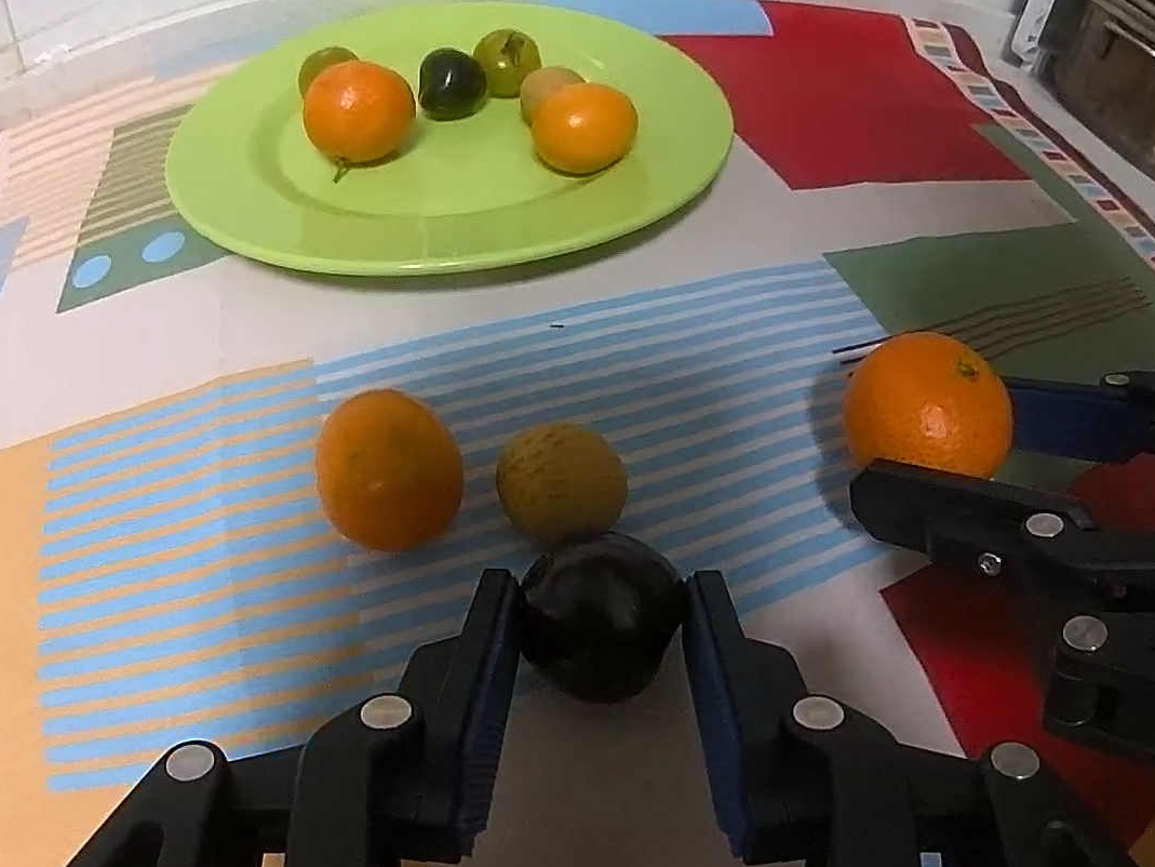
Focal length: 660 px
1. Can you estimate how wide the dark fruit at [605, 605] actually is? Answer in cm. Number only.
2.7
2. Quick one: the yellowish fruit at [556, 474] or the dark fruit at [605, 605], which is farther out from the camera?
yellowish fruit
3. Could you tell me how far apart the dark fruit at [605, 605] and the green plate at [467, 196] really are? Answer in cm. Number only.
15.5
4. Which one is more distant from the lens: the steel pot at [1109, 40] or the green plate at [467, 196]?
steel pot
